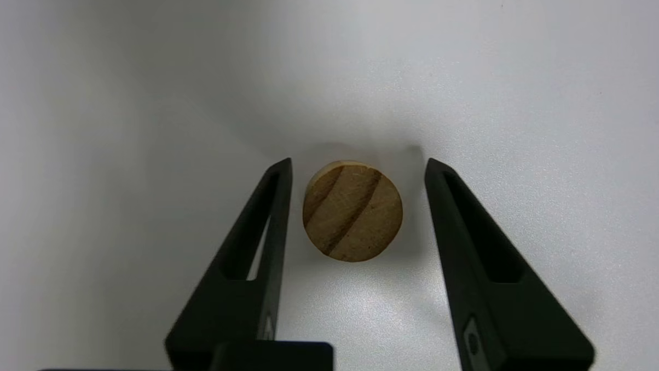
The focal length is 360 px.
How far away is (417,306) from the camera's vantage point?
0.15 meters

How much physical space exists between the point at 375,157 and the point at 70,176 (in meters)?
0.12

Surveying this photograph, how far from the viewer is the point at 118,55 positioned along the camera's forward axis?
0.13m

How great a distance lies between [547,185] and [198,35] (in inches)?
6.01

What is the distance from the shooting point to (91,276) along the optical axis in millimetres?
140

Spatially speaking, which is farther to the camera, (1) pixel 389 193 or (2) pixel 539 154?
(2) pixel 539 154

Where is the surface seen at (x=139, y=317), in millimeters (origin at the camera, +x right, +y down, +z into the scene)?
(-77, 54, 143)

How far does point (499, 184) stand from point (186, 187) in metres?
0.13

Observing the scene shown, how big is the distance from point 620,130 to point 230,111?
0.16m

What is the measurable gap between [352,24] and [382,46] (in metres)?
0.01

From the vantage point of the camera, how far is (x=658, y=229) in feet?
0.52

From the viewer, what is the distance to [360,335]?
0.15 m

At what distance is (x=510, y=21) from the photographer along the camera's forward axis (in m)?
0.14

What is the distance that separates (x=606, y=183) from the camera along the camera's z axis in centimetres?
15.3

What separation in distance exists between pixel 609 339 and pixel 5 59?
27.4 cm

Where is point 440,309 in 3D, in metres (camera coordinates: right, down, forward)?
(0.048, 0.053, 0.153)

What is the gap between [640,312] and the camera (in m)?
0.16

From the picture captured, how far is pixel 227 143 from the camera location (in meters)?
0.14

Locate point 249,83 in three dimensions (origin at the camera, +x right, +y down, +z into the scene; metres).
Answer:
(-0.031, -0.039, 0.136)
